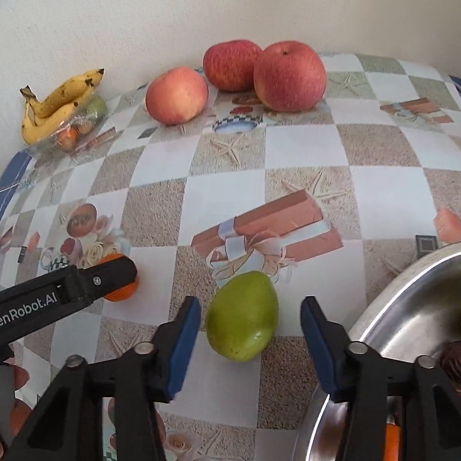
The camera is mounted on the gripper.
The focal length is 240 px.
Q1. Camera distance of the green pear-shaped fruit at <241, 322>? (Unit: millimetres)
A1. about 113 mm

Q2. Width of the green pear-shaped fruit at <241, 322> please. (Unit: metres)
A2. about 0.035 m

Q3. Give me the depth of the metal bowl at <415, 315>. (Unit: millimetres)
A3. about 118 mm

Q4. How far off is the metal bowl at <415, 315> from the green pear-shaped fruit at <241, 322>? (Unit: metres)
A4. about 0.106 m

